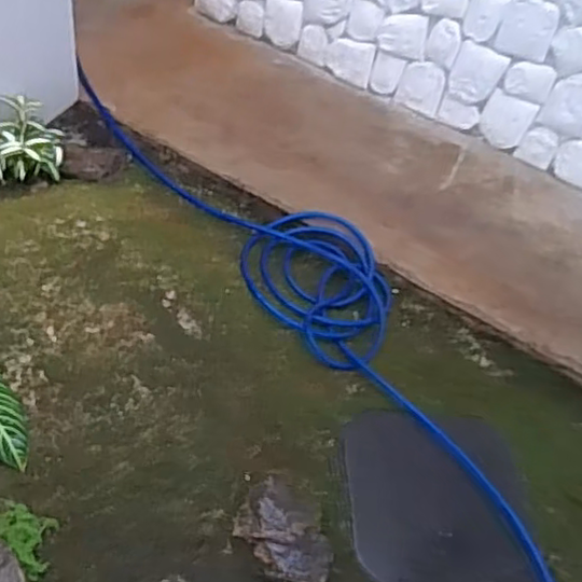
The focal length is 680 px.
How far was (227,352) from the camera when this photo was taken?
1577mm

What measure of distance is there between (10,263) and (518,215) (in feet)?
4.37

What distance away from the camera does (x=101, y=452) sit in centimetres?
132.4

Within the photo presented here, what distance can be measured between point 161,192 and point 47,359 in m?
0.72

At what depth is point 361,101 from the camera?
2.20 metres

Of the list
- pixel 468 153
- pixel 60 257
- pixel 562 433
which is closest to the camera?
pixel 60 257

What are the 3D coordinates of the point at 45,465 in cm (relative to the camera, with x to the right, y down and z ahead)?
(-49.7, 35.0, 129.2)

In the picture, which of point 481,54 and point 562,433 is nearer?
point 562,433

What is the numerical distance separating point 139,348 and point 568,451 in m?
0.99

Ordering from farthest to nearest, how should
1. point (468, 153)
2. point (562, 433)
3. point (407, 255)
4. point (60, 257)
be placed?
point (468, 153) > point (407, 255) > point (562, 433) > point (60, 257)

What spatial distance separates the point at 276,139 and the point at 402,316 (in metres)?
0.62

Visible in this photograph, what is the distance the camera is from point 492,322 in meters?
1.83

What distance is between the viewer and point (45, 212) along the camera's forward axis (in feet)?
5.26

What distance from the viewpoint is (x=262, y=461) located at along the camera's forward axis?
1.49 metres

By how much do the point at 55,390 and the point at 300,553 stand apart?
1.956 ft

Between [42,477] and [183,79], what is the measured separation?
4.466 ft

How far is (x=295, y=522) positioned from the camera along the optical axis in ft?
4.60

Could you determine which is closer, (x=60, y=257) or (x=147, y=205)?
(x=60, y=257)

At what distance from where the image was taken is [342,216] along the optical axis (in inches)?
75.49

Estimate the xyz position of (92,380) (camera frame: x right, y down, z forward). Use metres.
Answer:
(-0.416, 0.186, 1.371)

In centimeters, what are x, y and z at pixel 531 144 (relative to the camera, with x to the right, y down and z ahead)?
(62.1, -37.1, 211.9)

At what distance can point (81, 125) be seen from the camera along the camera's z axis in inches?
80.72
